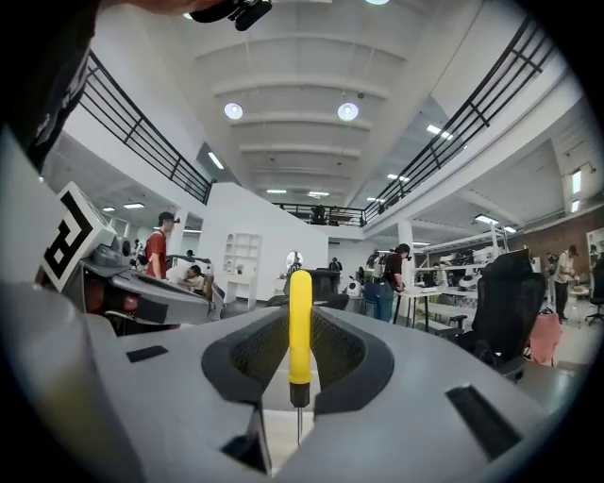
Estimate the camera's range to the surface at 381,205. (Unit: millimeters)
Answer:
4257mm.
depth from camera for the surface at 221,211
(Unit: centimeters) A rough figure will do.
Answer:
I'd estimate 397cm.
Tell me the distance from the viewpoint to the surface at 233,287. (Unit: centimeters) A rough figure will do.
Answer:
About 348cm.
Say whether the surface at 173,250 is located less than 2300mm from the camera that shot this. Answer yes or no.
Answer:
no
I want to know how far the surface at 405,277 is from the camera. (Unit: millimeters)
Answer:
That's 2662mm.
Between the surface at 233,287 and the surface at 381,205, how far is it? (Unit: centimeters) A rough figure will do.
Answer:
About 513cm apart.
